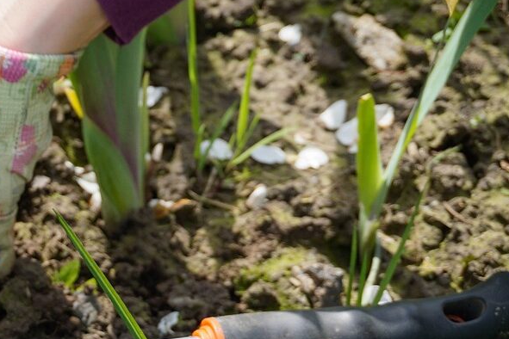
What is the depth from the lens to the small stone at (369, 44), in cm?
96.7
